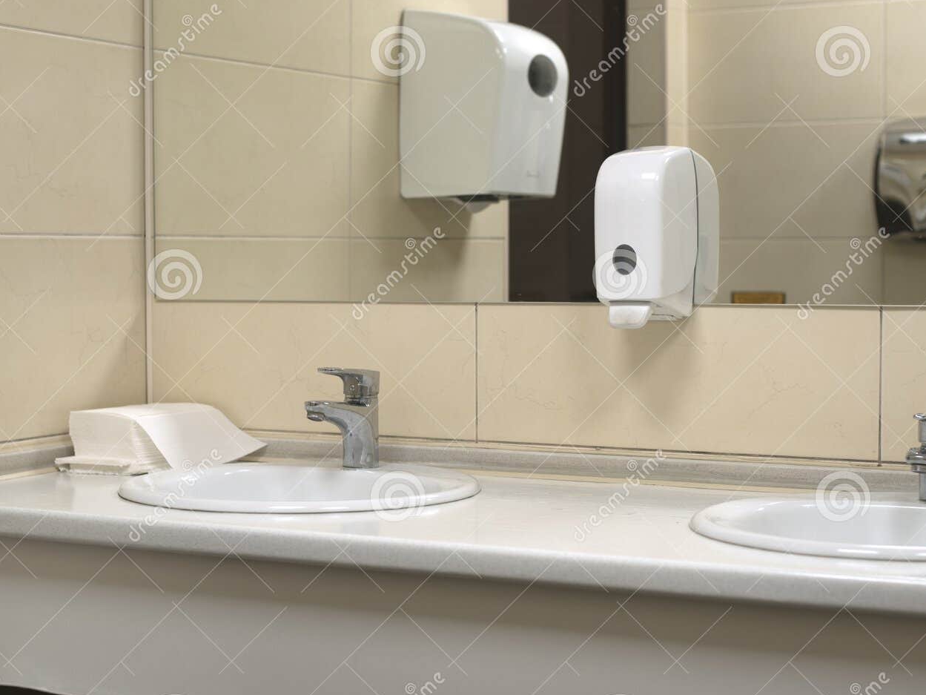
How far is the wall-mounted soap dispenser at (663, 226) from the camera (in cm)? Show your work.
Opposite edges: (640, 148), (640, 328)
Actual size ≈ 23.2 cm
Apparent size = 328 - 148 = 180 px
Focal length ≈ 1190 px
Distance = focal length × actual size / apparent size = 1190 × 23.2 / 180 = 153.4 cm
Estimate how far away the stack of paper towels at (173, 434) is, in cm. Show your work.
Opposite edges: (56, 464), (265, 445)
Actual size ≈ 32.2 cm
Apparent size = √((265 - 56)² + (464 - 445)²) = 210 px
Distance = focal length × actual size / apparent size = 1190 × 32.2 / 210 = 182.5 cm
